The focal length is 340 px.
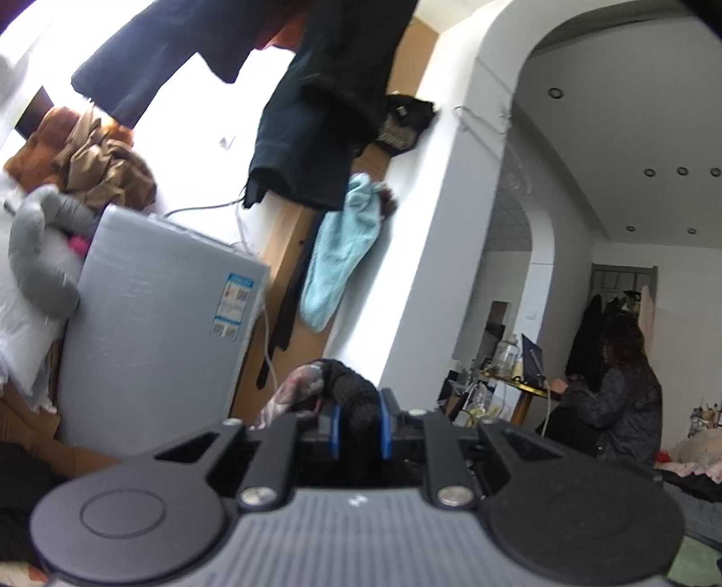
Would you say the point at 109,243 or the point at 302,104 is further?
the point at 109,243

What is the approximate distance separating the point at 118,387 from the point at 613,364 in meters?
1.785

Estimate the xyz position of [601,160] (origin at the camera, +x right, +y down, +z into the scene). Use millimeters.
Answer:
(1837, -1196, 1812)

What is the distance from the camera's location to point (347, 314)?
1083 mm

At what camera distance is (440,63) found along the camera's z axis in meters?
1.111

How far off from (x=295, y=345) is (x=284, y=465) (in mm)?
1030

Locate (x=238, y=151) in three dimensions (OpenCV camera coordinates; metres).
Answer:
(-0.451, -0.636, 1.100)

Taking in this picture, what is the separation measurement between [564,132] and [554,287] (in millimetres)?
1283

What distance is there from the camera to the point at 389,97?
99.7cm

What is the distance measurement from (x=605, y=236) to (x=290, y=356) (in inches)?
140.25

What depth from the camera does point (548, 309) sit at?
241.4cm

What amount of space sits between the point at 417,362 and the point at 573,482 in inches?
34.28

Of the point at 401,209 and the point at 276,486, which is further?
the point at 401,209

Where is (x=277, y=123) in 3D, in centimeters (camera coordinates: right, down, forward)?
(-13.8, -33.8, 49.4)

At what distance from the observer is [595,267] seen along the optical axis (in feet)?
9.507

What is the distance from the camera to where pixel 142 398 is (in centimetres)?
65.3

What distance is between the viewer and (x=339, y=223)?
3.337ft

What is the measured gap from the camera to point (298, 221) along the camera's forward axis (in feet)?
3.372

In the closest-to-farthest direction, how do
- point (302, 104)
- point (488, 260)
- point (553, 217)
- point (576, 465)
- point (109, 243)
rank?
point (576, 465), point (302, 104), point (109, 243), point (553, 217), point (488, 260)

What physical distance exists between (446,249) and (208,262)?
2.102 feet

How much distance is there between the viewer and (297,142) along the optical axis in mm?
511

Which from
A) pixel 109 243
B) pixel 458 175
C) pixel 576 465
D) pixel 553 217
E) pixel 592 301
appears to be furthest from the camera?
pixel 592 301

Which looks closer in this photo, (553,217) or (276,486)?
(276,486)
